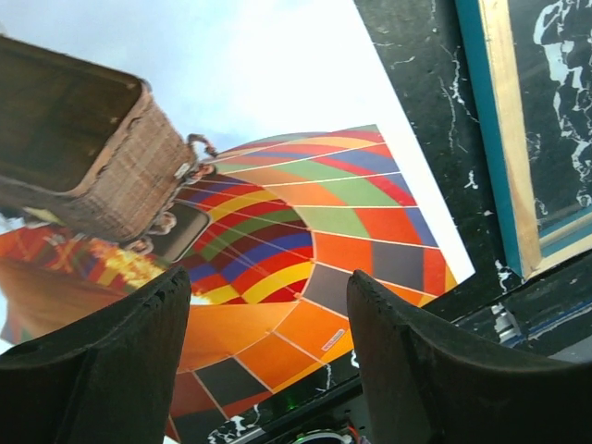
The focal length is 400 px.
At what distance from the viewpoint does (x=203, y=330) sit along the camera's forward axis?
28.0cm

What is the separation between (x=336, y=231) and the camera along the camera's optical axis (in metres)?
0.264

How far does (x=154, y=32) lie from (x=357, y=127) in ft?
0.381

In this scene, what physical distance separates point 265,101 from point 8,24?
118 mm

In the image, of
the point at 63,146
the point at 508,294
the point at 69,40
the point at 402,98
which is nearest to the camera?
the point at 69,40

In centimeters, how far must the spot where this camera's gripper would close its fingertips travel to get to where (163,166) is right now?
10.1

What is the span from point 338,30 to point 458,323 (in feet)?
0.901

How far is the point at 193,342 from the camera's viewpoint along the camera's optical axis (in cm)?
28.4

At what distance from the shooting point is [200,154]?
8.44 inches

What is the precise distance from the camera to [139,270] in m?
0.242

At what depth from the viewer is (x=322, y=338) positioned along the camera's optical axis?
314mm

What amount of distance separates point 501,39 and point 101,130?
20.9 cm

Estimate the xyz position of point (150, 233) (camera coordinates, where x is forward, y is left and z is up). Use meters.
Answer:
(0.231, 0.086, -0.007)

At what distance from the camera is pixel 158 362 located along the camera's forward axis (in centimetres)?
10.7

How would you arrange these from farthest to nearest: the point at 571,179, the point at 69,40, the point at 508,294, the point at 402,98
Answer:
the point at 508,294 > the point at 571,179 > the point at 402,98 > the point at 69,40

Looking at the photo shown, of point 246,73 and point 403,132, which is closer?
point 246,73

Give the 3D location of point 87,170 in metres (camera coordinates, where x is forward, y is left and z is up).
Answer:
(0.203, 0.110, 0.027)

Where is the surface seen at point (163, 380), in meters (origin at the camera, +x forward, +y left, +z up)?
(0.112, 0.038, -0.045)

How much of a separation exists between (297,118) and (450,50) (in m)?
0.093

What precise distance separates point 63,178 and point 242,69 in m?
0.110

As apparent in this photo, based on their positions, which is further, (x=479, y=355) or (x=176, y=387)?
(x=176, y=387)

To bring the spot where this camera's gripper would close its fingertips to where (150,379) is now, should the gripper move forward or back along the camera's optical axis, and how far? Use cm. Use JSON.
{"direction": "back", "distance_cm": 4.9}

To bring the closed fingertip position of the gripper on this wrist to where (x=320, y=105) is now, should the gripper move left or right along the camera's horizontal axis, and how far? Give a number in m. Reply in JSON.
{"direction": "right", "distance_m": 0.024}

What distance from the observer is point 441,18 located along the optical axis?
21.4cm

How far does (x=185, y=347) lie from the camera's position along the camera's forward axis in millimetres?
285

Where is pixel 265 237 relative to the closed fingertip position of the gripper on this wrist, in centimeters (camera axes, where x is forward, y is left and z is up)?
(10.3, 0.9, 0.9)
